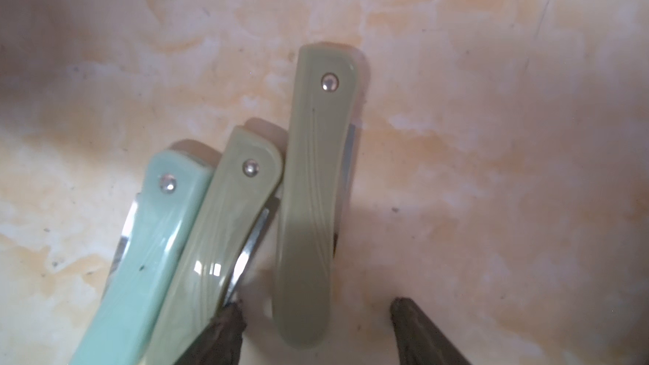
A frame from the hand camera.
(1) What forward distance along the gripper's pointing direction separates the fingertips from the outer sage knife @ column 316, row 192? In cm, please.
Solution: 1.3 cm
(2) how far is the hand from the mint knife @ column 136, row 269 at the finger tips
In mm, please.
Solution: 68 mm
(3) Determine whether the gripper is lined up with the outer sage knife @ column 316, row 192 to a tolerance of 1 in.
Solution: no
